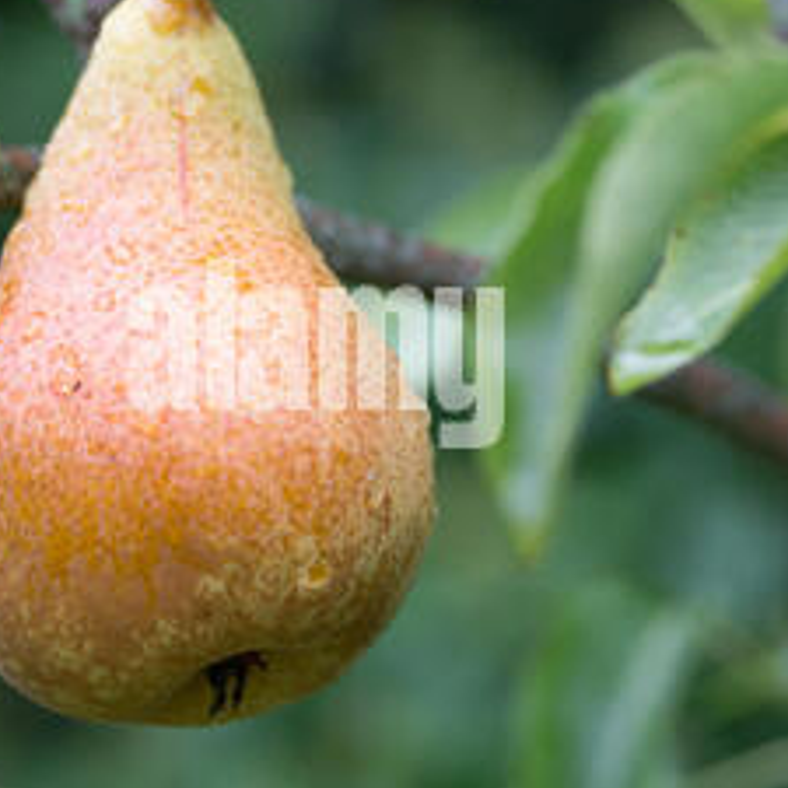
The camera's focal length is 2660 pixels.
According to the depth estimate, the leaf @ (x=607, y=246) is 35 centimetres from the camera.
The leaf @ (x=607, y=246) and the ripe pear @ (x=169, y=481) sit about 7 centimetres from each other.
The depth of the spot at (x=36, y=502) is 34 centimetres.
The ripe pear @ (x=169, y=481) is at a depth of 34 centimetres.
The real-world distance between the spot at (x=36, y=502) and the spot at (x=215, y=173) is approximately 6 centimetres.
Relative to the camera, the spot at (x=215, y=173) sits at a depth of 38 centimetres.
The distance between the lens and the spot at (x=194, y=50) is 39 centimetres.
